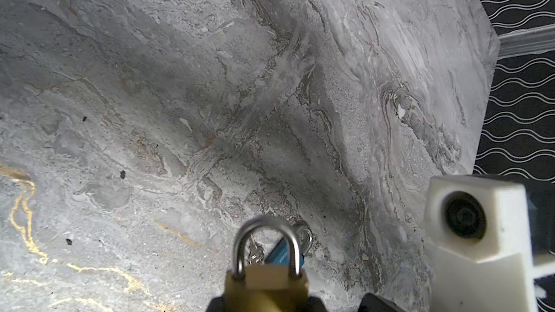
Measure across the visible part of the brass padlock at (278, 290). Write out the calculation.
True size: about 2.5 cm
Endpoints: (225, 285), (308, 293)
Size in pixels = sqrt((308 - 225)^2 + (293 - 285)^2) = 83 px
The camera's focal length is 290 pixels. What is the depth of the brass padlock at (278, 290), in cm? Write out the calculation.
Distance from the camera = focal length * true size / size in pixels = 290 * 2.5 / 83 = 8.7 cm
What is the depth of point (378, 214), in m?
0.417
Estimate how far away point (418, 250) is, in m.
0.490
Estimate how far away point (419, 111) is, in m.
0.471
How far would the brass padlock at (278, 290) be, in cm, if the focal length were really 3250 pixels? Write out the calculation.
Distance from the camera = focal length * true size / size in pixels = 3250 * 2.5 / 83 = 97.9 cm
